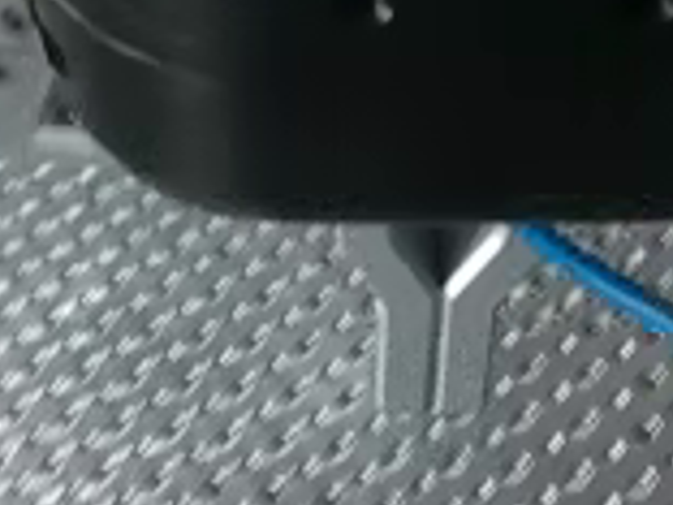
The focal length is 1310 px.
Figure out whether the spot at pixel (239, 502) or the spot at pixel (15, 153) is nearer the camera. The spot at pixel (239, 502)
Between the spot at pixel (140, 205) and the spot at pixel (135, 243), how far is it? 1.9cm
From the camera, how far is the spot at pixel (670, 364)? 44.2cm
